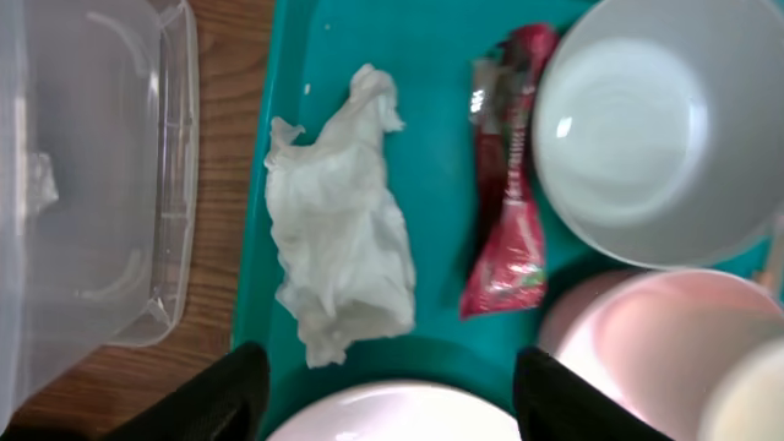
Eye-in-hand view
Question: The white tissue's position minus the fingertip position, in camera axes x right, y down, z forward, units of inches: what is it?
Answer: (-1.0, -1.3, 3.6)

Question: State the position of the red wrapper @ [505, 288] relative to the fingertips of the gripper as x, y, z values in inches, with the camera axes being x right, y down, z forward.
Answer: (2.2, 0.0, 4.1)

